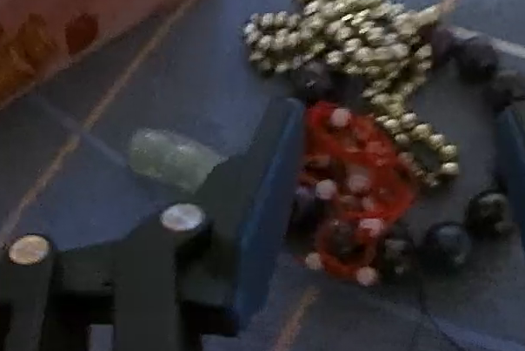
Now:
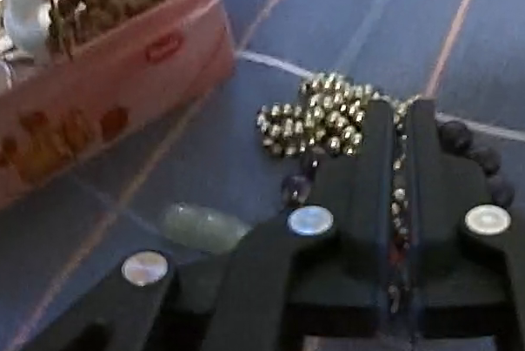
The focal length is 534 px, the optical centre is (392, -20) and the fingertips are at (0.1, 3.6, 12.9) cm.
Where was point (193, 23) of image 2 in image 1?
out of view
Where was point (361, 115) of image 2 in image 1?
[367, 26]
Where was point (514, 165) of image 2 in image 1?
out of view
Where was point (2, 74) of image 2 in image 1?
out of view
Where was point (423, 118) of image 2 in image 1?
[442, 36]
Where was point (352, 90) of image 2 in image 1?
out of view
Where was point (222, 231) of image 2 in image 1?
[195, 163]
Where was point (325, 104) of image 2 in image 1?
[325, 13]
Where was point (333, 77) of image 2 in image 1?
out of view
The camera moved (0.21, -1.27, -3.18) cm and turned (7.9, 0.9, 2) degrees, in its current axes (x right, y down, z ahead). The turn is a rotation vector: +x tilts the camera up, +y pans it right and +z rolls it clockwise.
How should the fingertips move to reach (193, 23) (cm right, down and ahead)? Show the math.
Match in image 1: out of view, so can't triangulate
Depth by eye ≈ 19.9 cm
Right of the camera ≈ -7.8 cm
Down from the camera ≈ 1.7 cm
From the fingertips = (right, down, depth) - fingertips = (-7.8, 1.7, 19.9) - (0.1, 3.6, 12.9) = (-7.9, -1.9, 7.0) cm
Is that point where the fingertips would close? no
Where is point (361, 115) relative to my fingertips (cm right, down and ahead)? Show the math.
Match in image 1: (367, 26)
Lens distortion: too large to triangulate
Depth by eye ≈ 19.3 cm
Right of the camera = (x - centre x) * depth / focal length = (361 - 392) * 19.3 / 534 = -1.1 cm
Down from the camera = (y - centre y) * depth / focal length = (115 - (-20)) * 19.3 / 534 = 4.9 cm
From the fingertips = (right, down, depth) - fingertips = (-1.1, 4.9, 19.3) - (0.1, 3.6, 12.9) = (-1.2, 1.3, 6.4) cm
Is that point where the fingertips would close? no
